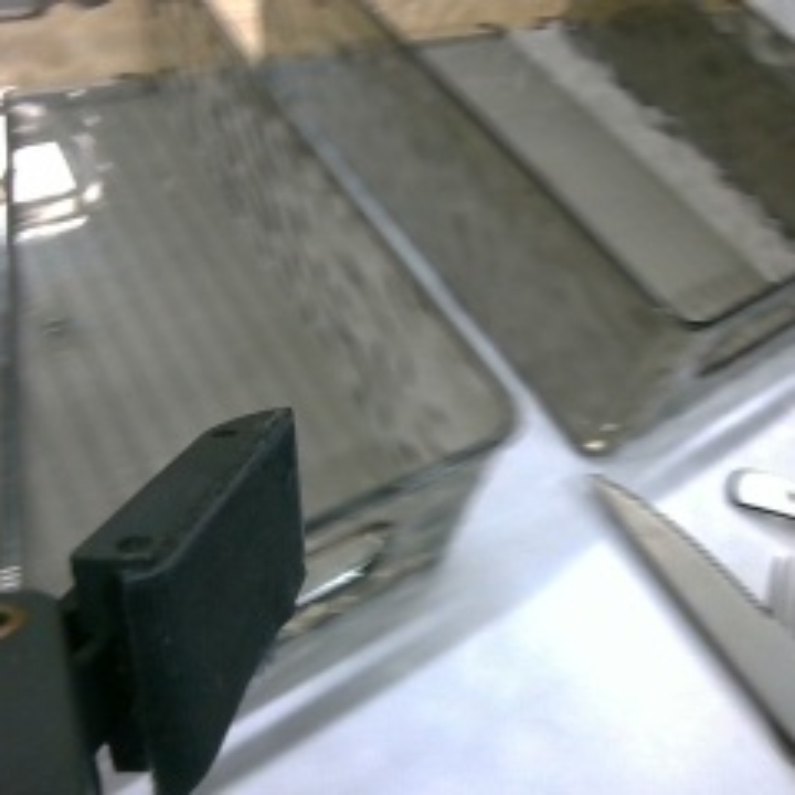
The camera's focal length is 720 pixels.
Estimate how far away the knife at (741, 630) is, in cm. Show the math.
Real size ≈ 2.1 cm
Opposite edges: (715, 652), (766, 610)
Size in the image = sqrt((766 - 715)^2 + (652 - 610)^2) = 66 px
Distance from the camera = focal length * real size / size in the image = 720 * 2.1 / 66 = 22.9 cm
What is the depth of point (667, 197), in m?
0.362
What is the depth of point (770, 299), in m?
0.220
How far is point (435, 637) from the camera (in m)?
0.210
